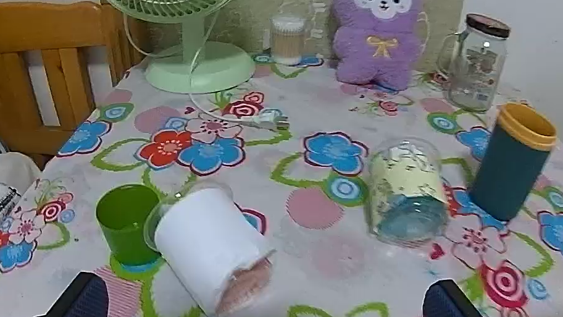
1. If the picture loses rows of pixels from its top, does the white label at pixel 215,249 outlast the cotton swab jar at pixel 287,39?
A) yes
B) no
A
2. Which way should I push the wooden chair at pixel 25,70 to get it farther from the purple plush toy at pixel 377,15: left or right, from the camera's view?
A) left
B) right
A
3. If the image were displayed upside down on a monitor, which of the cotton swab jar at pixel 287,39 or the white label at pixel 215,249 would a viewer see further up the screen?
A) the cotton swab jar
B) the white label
B
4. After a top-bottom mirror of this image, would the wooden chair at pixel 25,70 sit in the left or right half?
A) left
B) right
A
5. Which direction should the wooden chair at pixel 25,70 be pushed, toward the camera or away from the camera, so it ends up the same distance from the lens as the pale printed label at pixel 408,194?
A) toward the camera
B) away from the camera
A
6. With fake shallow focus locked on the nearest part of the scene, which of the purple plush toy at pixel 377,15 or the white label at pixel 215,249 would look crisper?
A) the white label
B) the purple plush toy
A
